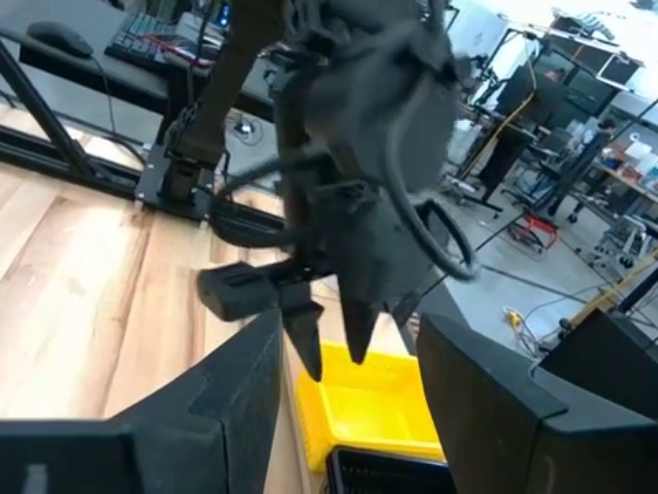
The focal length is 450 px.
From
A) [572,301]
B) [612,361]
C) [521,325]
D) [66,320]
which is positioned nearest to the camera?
[66,320]

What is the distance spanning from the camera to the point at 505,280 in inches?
138.25

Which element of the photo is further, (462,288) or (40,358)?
(462,288)

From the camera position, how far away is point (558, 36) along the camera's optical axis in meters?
4.875

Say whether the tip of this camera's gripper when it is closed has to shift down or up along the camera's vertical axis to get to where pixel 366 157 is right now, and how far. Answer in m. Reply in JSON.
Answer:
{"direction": "up", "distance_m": 0.064}

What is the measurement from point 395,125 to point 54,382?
1.286ft

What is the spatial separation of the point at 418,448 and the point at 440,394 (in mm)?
376

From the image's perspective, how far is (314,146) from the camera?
0.900 feet

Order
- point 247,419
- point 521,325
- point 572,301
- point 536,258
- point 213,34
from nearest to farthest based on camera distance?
1. point 247,419
2. point 213,34
3. point 521,325
4. point 572,301
5. point 536,258

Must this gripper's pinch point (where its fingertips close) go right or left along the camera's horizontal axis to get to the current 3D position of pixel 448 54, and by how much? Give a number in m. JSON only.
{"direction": "right", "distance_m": 0.055}

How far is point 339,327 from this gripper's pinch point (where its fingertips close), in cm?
52.4

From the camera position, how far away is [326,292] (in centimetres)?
68.7

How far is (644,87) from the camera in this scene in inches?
183.78

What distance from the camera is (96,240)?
58.5 centimetres

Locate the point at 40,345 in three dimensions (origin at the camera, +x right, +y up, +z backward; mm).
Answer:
(-288, -98, -428)

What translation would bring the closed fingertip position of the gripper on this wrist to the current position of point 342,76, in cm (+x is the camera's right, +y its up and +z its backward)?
(0.0, 10.7, -11.8)

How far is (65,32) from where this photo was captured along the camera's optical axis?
0.895 metres

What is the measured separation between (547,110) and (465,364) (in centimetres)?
469.6

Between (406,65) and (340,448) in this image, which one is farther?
(340,448)

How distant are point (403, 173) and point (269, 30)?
359 mm

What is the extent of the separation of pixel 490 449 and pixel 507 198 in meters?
5.319

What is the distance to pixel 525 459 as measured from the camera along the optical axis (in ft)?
0.211

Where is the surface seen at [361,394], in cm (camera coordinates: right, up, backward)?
(3.8, -17.8, -53.6)

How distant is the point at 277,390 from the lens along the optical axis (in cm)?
9.4

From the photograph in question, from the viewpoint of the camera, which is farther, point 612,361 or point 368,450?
point 612,361

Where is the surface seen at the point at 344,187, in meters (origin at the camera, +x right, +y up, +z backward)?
(0.009, 0.037, -0.275)

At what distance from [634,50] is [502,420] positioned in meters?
5.906
